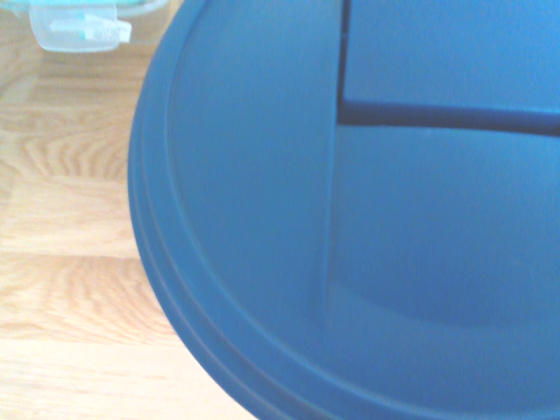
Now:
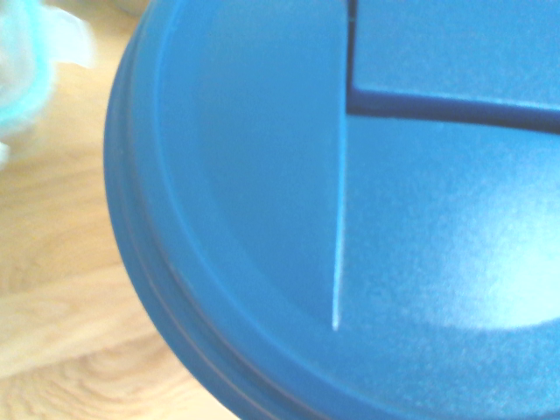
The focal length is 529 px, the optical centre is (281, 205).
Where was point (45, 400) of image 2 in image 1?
[101, 286]
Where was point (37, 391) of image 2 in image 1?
[97, 276]
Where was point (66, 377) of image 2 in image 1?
[125, 272]
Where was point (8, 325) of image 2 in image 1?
[92, 206]
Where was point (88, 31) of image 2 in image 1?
out of view
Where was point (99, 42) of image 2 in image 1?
out of view
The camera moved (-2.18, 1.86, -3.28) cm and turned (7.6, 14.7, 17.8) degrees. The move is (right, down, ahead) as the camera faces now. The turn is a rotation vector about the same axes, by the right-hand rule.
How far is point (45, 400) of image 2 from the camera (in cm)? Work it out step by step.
Match in image 1: (101, 286)
Lens distortion: small
With the camera's turn undone = (101, 286) rotated by (-7.6, -14.7, -17.8) degrees = (-25, 459)
Disparity in x = -25 - 45 = -70 px
Pixels from centre = -25 - 281 = -306 px
Depth = (focal length × move right - pixels from centre × move ahead) / disparity = (529 × (-2.18) - (-306) × (-3.28)) / (-70) = (-1153.22 - 1003.68) / (-70) = -2156.9 / (-70) = 30.8 cm
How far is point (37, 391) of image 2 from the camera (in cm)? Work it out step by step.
Match in image 1: (97, 276)
Lens distortion: small
With the camera's turn undone = (97, 276) rotated by (-7.6, -14.7, -17.8) degrees = (-33, 449)
Disparity in x = -33 - 37 = -70 px
Pixels from centre = -33 - 281 = -314 px
Depth = (focal length × move right - pixels from centre × move ahead) / disparity = (529 × (-2.18) - (-314) × (-3.28)) / (-70) = (-1153.22 - 1029.92) / (-70) = -2183.14 / (-70) = 31.2 cm
